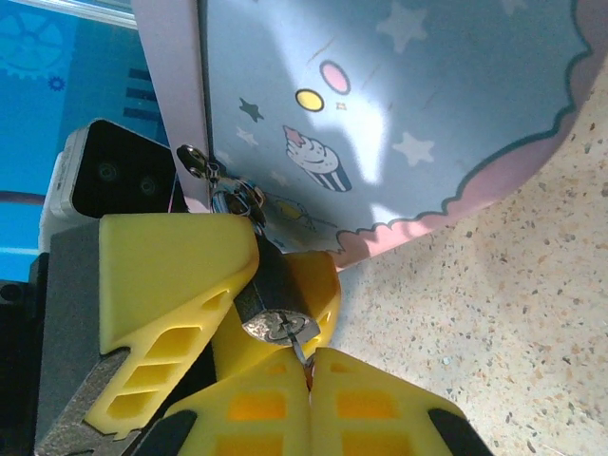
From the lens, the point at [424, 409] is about 6 centimetres away.
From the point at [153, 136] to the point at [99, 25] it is 26 centimetres.
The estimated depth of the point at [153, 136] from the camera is 75 centimetres.
